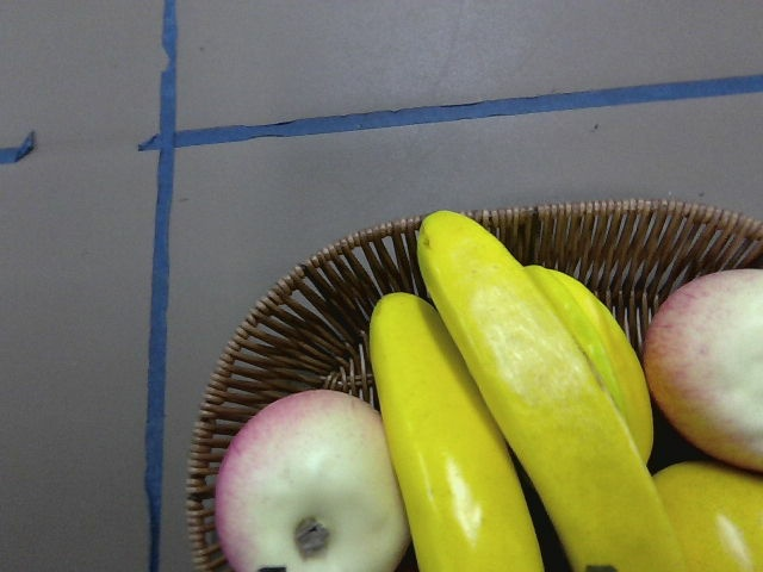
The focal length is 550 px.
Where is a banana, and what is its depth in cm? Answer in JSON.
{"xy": [470, 521], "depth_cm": 17.5}
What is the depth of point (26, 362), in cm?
30.6
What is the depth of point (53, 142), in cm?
33.0
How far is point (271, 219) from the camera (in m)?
0.307
